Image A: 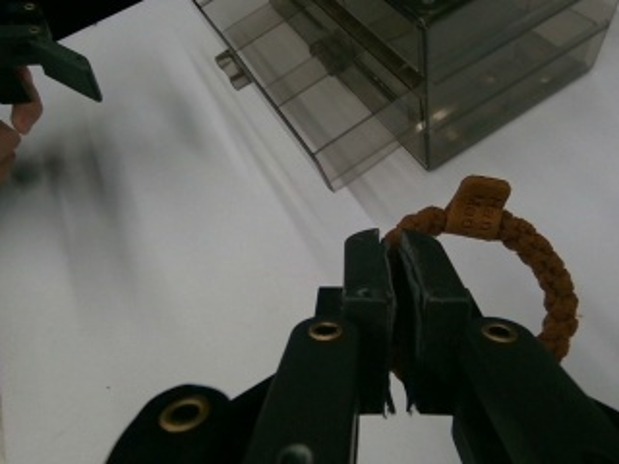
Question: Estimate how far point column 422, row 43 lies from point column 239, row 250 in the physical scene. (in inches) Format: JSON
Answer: {"estimate_in": 6.3}

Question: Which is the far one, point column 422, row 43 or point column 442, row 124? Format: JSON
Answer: {"estimate": "point column 442, row 124"}

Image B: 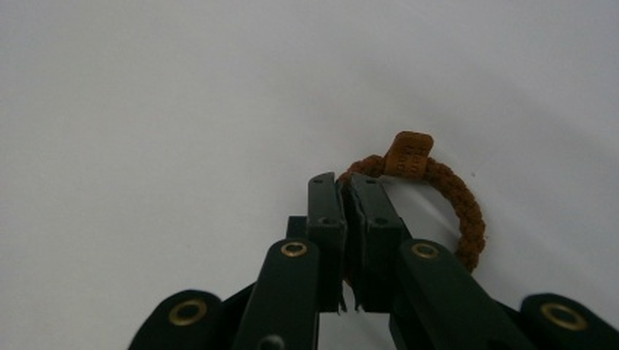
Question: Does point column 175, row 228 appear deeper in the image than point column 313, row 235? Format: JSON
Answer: {"estimate": true}

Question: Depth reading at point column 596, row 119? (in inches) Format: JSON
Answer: {"estimate_in": 4.6}

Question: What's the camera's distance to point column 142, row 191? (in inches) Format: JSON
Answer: {"estimate_in": 5.2}

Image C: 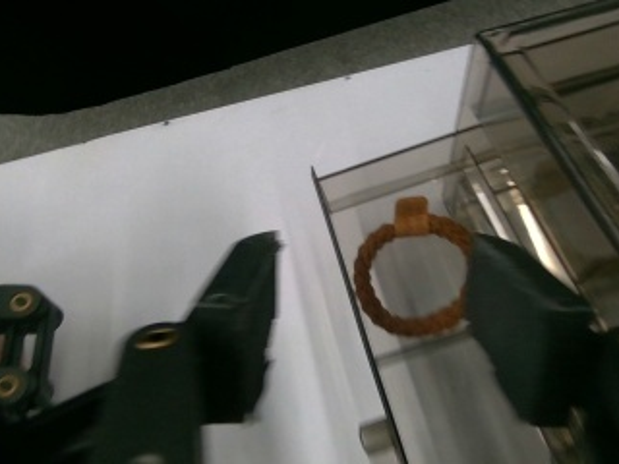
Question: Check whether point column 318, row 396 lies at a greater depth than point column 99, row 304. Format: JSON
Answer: {"estimate": false}

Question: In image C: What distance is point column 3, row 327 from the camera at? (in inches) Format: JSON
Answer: {"estimate_in": 4.8}

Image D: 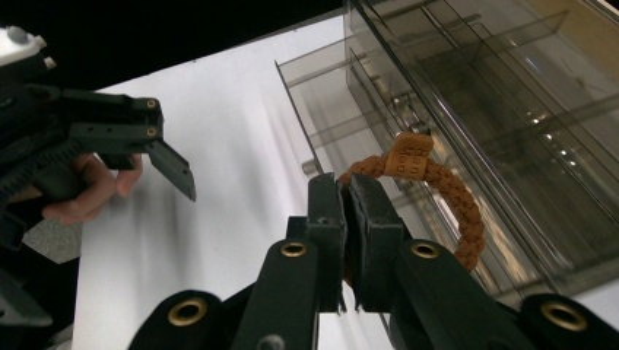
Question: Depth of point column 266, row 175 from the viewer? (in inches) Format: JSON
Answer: {"estimate_in": 11.6}

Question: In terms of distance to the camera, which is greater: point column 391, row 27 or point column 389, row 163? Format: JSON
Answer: {"estimate": "point column 391, row 27"}

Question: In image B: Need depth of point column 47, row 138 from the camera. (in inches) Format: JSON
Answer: {"estimate_in": 5.9}

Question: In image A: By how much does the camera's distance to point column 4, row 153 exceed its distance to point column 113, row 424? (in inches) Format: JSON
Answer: {"estimate_in": 2.7}

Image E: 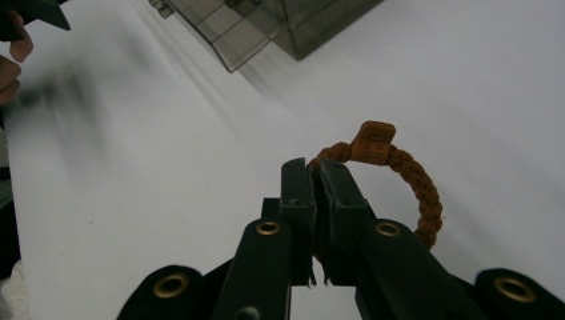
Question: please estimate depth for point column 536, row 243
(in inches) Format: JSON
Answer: {"estimate_in": 6.3}

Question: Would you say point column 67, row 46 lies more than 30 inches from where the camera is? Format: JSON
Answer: {"estimate": false}

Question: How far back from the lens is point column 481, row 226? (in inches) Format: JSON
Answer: {"estimate_in": 6.7}

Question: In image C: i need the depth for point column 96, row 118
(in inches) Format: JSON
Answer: {"estimate_in": 48.3}

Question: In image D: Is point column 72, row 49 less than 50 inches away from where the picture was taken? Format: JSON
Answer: {"estimate": true}

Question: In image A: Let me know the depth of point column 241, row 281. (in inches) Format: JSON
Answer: {"estimate_in": 10.2}

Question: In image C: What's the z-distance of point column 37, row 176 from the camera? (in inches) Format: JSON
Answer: {"estimate_in": 11.0}

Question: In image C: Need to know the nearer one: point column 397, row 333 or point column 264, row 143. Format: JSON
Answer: {"estimate": "point column 397, row 333"}

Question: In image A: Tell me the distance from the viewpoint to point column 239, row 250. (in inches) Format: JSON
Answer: {"estimate_in": 10.7}

